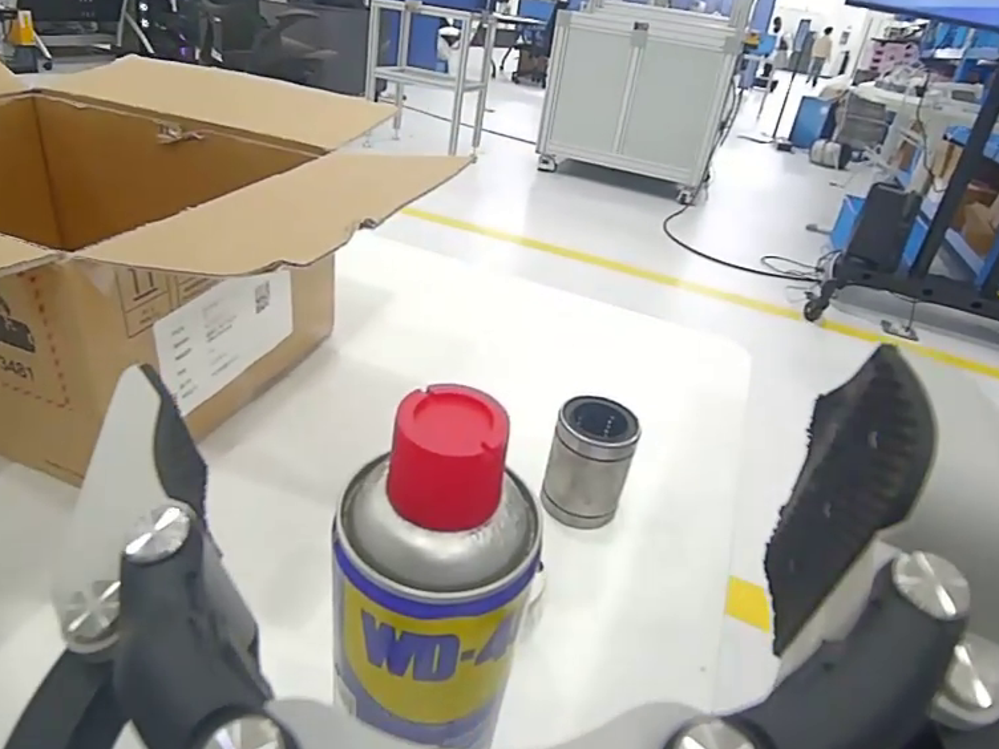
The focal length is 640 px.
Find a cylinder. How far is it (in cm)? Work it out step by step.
Location: (610, 437)
Endpoints: (573, 526), (605, 399)
Apparent size = √((605 − 573)² + (526 − 399)²) = 131 px
True size ≈ 8.3 cm
Distance = focal length × true size / apparent size = 640 × 8.3 / 131 = 40.5 cm
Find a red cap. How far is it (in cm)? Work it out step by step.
Location: (451, 432)
Endpoints: (439, 531), (455, 386)
Apparent size = √((455 − 439)² + (531 − 386)²) = 146 px
True size ≈ 4.2 cm
Distance = focal length × true size / apparent size = 640 × 4.2 / 146 = 18.4 cm
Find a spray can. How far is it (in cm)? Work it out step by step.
Location: (439, 530)
Endpoints: (332, 535), (529, 588)
Apparent size = √((529 − 332)² + (588 − 535)²) = 204 px
True size ≈ 6.0 cm
Distance = focal length × true size / apparent size = 640 × 6.0 / 204 = 18.8 cm
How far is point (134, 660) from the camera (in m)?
0.068
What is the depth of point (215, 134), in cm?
50.4
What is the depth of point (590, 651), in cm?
32.8
